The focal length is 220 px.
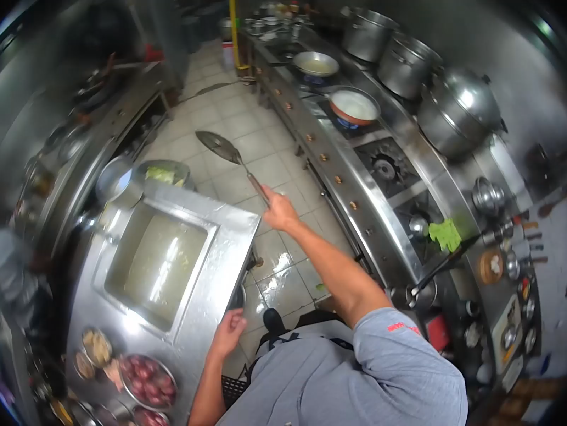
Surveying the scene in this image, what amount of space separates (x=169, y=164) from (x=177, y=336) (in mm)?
992

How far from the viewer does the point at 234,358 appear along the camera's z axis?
121.0 centimetres

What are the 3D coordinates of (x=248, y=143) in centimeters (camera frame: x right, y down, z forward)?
(-31.2, -61.4, 186.2)

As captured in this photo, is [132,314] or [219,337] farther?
[132,314]

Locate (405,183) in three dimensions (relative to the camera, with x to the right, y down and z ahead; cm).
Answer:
(61.0, -14.4, 96.4)

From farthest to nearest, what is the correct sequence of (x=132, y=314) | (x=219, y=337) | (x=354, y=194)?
(x=354, y=194) → (x=132, y=314) → (x=219, y=337)

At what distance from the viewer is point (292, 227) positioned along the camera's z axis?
50.4 centimetres

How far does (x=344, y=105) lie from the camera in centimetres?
103.9

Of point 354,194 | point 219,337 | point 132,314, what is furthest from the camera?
point 354,194

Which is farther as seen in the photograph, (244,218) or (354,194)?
(354,194)

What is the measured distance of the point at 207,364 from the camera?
1.447ft

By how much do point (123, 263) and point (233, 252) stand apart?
48.9 centimetres

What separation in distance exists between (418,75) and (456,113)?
0.308m

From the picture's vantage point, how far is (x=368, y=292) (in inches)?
13.50

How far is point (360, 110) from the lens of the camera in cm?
103.1

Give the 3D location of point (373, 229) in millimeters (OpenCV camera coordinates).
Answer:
(441, 82, 1009)

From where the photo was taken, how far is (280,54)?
1503 mm

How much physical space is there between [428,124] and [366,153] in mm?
373

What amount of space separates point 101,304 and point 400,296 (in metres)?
1.399

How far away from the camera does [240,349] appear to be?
126.2 cm

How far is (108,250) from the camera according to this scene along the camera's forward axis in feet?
2.131

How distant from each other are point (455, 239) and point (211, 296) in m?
1.149

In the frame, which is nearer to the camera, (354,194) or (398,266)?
(398,266)
